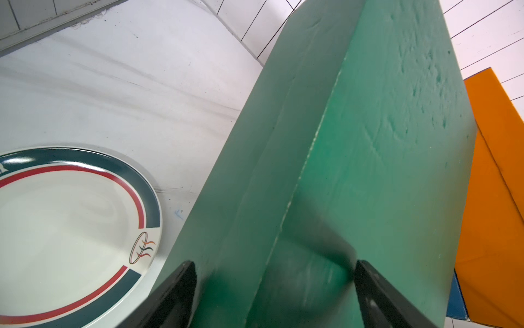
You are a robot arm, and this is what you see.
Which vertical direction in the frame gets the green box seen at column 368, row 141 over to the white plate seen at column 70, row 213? Down
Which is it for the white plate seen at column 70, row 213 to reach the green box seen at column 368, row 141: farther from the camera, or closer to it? Closer
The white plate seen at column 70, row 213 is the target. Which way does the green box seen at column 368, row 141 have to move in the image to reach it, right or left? Left
